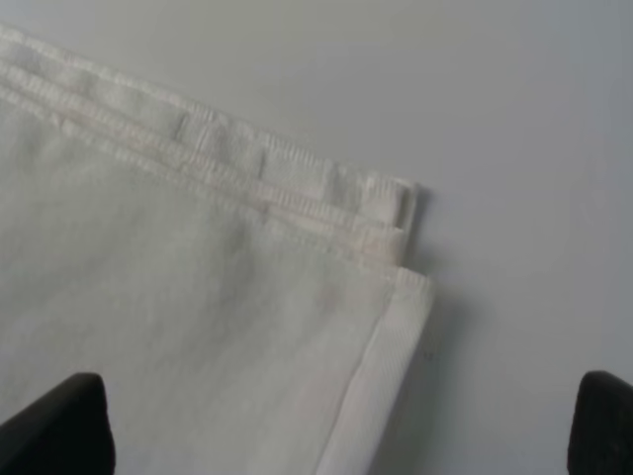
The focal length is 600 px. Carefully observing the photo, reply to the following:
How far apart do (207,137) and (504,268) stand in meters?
0.148

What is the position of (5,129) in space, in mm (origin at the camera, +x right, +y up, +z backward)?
(-136, 48, -264)

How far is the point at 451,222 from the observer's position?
0.278m

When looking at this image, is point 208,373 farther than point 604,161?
No

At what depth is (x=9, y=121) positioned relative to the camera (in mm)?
265

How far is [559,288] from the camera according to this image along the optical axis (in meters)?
0.276

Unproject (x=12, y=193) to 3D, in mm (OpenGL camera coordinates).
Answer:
(-129, 19, -257)

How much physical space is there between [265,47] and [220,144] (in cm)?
5.5

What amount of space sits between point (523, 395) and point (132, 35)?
0.789ft

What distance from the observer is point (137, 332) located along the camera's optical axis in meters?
0.248

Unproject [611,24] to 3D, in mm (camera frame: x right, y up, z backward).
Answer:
(153, 112, -317)

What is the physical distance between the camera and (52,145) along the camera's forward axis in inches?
10.44

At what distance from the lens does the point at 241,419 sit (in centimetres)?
24.3

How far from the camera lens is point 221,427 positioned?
24.2cm

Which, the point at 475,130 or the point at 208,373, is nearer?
the point at 208,373

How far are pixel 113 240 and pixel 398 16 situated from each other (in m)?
0.176

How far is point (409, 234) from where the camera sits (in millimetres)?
275

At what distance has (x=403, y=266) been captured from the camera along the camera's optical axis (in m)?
0.270

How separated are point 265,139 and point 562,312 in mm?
156

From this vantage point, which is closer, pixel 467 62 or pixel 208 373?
pixel 208 373

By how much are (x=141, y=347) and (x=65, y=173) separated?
0.083 meters
